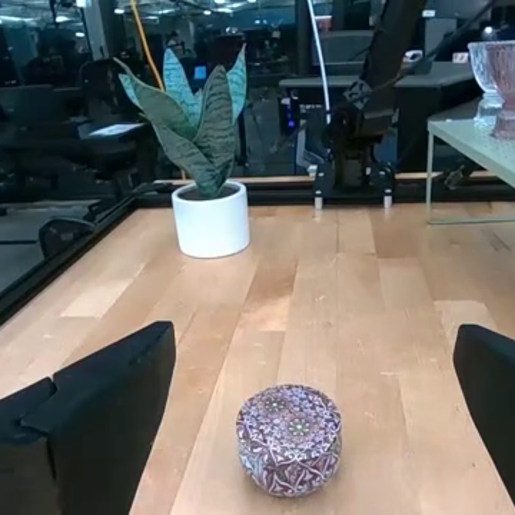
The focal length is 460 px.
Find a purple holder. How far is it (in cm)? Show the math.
Position in the image: (289, 438)
Endpoints: (238, 440), (341, 440)
Size in the image = 341 - 238 = 103 px
Actual size: about 6.0 cm
Depth = focal length * actual size / size in the image = 460 * 6.0 / 103 = 26.8 cm
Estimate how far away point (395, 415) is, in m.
0.325
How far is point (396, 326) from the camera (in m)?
0.425
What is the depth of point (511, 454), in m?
0.085
